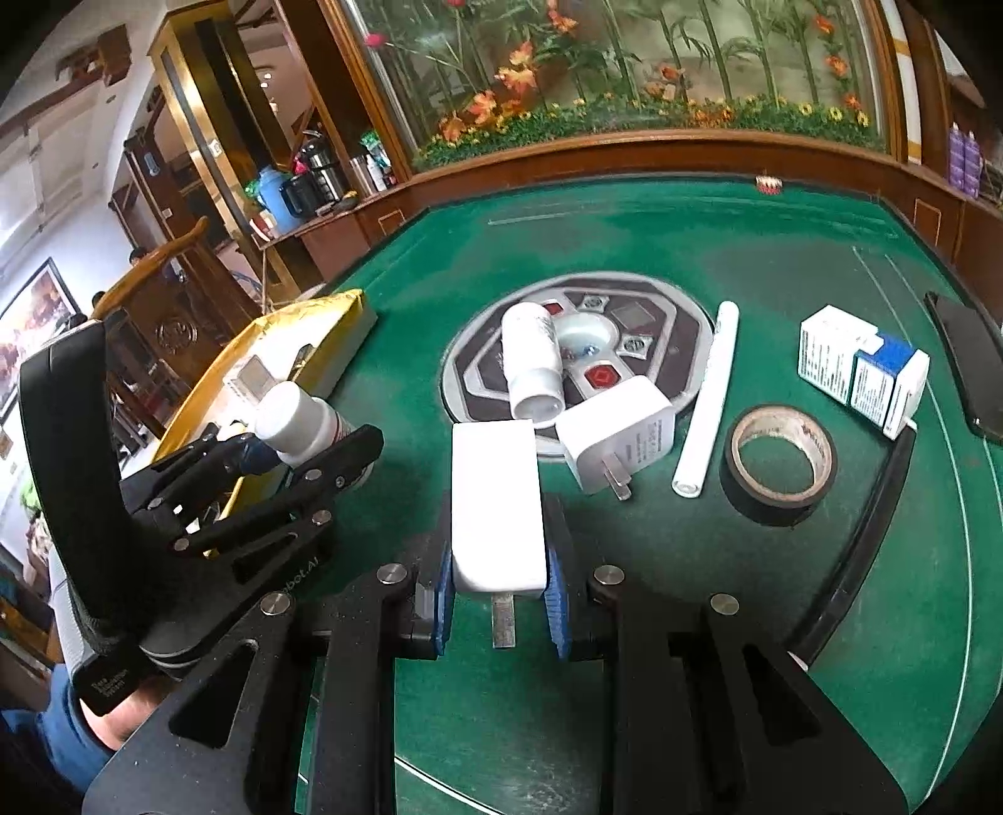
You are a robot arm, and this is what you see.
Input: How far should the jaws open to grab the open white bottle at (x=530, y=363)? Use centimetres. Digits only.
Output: 3
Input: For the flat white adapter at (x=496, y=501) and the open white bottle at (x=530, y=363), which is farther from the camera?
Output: open white bottle
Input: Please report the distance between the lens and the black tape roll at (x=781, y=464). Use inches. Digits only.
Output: 6
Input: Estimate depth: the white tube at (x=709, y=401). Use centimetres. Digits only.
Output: 17
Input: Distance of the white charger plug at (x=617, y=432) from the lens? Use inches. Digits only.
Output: 6
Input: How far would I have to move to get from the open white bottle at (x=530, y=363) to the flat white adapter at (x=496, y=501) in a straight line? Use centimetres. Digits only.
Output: 12
